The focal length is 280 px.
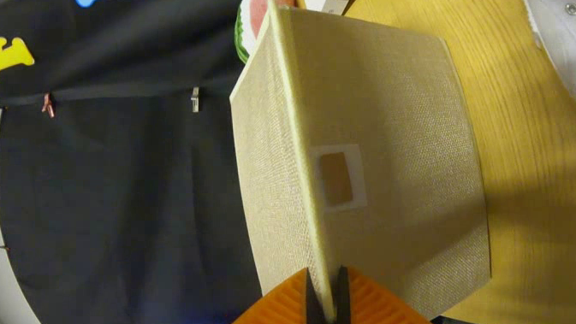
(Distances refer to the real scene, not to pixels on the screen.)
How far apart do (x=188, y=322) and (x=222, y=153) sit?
2.825 ft

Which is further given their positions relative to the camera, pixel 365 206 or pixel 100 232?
pixel 100 232

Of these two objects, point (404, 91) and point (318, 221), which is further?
point (404, 91)

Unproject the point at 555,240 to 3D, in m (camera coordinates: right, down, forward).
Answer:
(0.217, 0.079, 0.143)

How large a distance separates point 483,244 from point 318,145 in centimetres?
19.7

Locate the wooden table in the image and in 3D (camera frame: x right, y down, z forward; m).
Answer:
[527, 248], at (0.211, 0.094, 0.173)

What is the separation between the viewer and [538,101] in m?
0.150

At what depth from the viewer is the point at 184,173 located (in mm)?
1115

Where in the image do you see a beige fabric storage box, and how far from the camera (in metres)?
(408,179), 0.172 metres

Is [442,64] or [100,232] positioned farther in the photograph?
[100,232]

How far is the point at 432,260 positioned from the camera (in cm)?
17.3

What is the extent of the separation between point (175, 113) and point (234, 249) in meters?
0.707

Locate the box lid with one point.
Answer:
(267, 162)

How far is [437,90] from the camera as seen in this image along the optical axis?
0.200 metres

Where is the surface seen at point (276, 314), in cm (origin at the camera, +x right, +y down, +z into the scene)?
(-0.8, 7.3, 10.3)

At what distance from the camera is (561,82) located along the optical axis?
0.412 ft

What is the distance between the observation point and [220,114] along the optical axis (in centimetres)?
119.9

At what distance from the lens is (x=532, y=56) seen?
0.471 ft

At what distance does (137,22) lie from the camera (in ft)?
2.524

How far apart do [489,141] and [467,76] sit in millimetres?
75
